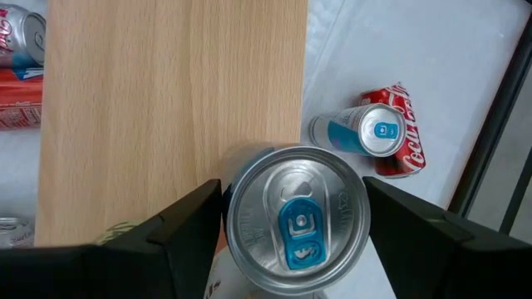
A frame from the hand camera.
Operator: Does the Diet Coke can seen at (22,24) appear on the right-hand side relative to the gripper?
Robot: no
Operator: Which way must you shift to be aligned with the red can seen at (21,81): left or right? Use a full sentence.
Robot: Relative to the end effector, the red can seen at (21,81) falls on the left.
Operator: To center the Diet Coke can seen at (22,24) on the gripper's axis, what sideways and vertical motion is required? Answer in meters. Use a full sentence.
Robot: The alignment correction needed for the Diet Coke can seen at (22,24) in gripper coordinates is 0.253m left and 0.078m up.
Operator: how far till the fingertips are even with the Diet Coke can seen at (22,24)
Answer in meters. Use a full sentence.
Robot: For the fingertips to be even with the Diet Coke can seen at (22,24), the arm must advance 0.198m.
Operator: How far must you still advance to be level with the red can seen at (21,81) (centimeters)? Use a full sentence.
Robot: Looking down the gripper's axis, the fingertips are behind the red can seen at (21,81) by 17.1cm.
